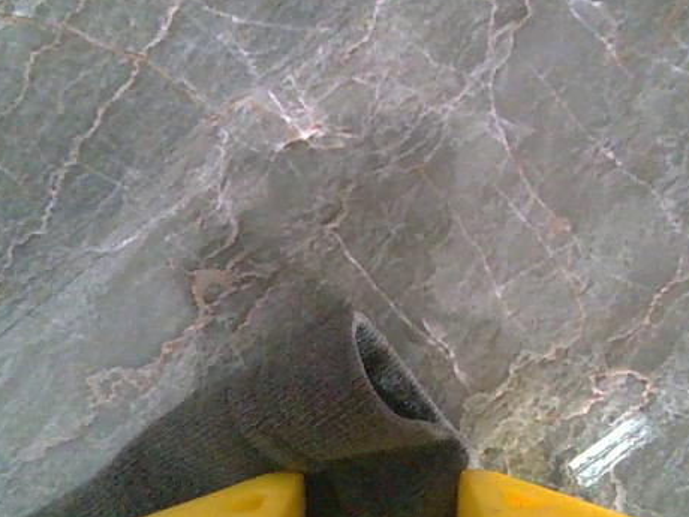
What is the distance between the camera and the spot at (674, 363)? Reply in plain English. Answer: The distance from the camera to the spot at (674, 363) is 9.2cm.
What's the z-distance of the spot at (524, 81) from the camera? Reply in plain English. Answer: Measured from the camera, the spot at (524, 81) is 8.8cm away.
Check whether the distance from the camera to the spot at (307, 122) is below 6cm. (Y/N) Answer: N
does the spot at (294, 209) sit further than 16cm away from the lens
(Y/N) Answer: N
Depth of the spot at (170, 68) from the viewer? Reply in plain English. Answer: The spot at (170, 68) lies at roughly 8.9cm from the camera.
